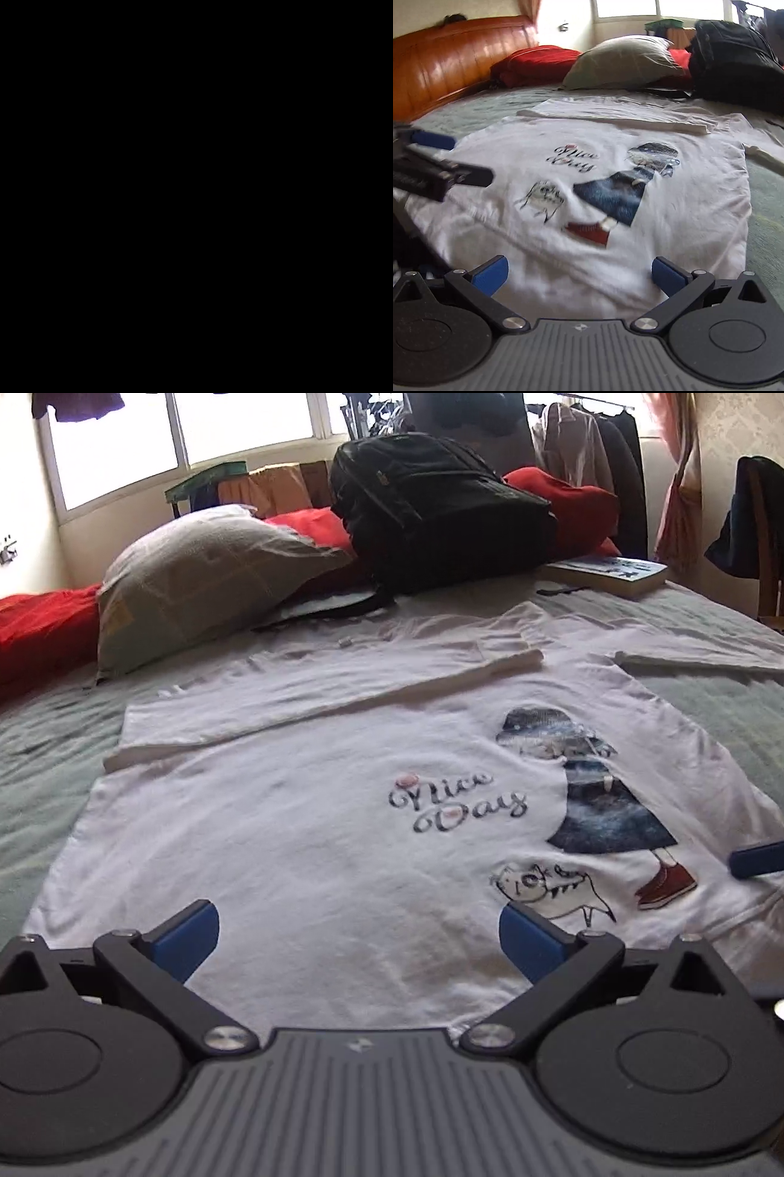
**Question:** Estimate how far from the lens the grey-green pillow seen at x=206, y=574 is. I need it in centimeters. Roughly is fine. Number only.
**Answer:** 63

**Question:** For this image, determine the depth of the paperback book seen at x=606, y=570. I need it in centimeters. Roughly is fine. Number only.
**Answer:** 69

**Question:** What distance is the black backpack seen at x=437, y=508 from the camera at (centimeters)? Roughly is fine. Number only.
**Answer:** 59

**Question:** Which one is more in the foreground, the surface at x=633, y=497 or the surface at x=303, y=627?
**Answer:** surface at x=303, y=627

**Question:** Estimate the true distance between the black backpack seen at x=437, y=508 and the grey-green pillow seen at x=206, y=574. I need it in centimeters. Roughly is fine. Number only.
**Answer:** 38

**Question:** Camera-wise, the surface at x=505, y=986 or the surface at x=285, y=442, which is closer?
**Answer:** surface at x=505, y=986

